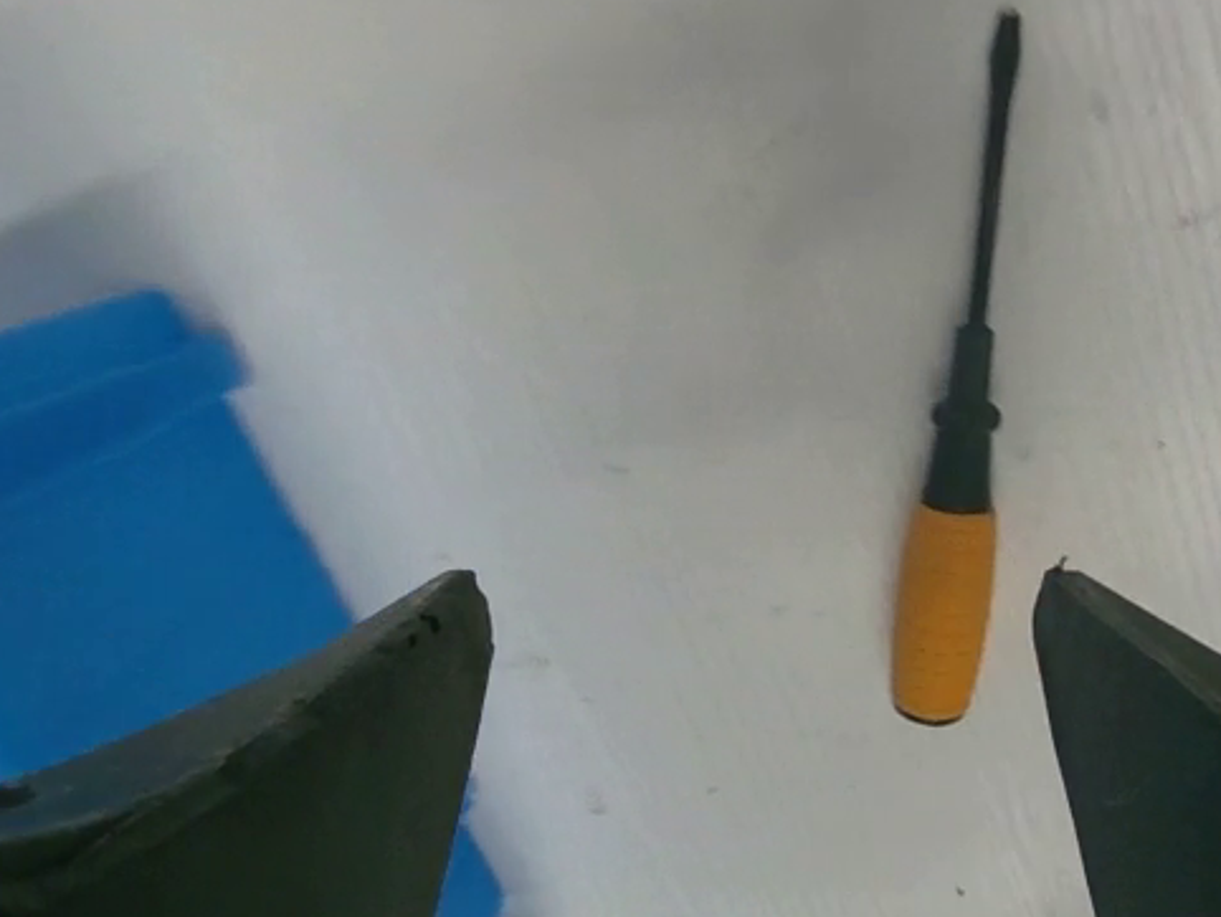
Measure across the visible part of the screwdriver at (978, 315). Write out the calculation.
Physical size ≈ 16.1 cm
Edge pixels: (928, 724), (1016, 15)
Size in pixels = √((1016 − 928)² + (724 − 15)²) = 714 px
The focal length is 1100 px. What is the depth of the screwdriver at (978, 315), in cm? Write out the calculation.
Depth = focal length × physical size ÷ size in pixels = 1100 × 16.1 ÷ 714 = 24.8 cm
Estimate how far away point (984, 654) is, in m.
0.279
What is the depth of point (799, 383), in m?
0.263
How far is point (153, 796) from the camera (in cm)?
7.2
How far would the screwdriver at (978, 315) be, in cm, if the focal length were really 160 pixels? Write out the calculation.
Depth = focal length × physical size ÷ size in pixels = 160 × 16.1 ÷ 714 = 3.6 cm
